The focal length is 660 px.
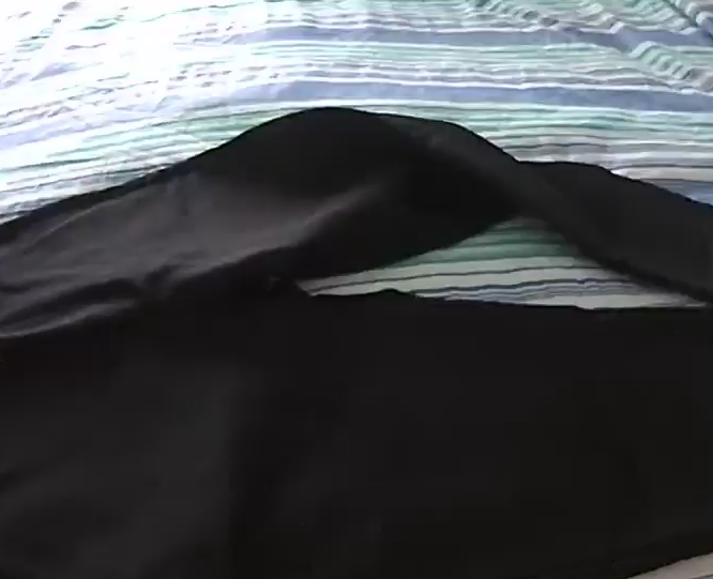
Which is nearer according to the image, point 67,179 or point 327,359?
point 327,359

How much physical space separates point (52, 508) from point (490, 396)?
9.81 inches

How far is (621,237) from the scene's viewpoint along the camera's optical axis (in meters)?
0.48

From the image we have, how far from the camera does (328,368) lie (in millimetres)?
386

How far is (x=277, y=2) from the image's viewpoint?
0.96m

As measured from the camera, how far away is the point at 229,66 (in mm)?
767

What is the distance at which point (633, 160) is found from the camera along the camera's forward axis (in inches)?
23.75

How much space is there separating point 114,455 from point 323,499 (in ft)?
0.39

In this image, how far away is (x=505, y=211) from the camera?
0.50 metres

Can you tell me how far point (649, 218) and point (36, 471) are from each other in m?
0.47

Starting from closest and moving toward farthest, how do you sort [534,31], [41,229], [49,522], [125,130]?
[49,522] → [41,229] → [125,130] → [534,31]

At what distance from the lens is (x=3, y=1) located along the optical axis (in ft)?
3.82

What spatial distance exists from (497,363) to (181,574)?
21.7cm

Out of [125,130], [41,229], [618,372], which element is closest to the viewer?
[618,372]

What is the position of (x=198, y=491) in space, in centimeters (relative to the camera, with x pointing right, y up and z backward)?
(-8.0, -10.2, -31.6)

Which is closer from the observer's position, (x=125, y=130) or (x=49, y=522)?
(x=49, y=522)

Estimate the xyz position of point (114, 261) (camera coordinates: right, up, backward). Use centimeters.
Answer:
(-17.6, 2.4, -46.0)

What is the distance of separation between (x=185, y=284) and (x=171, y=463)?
133mm

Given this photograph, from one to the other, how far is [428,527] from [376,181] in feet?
0.93

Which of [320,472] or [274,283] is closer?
[320,472]

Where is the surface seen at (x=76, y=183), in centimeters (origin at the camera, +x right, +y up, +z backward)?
(-26.0, 10.8, -58.0)

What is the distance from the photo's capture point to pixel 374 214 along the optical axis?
48.0 centimetres

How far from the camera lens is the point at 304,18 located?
2.937ft
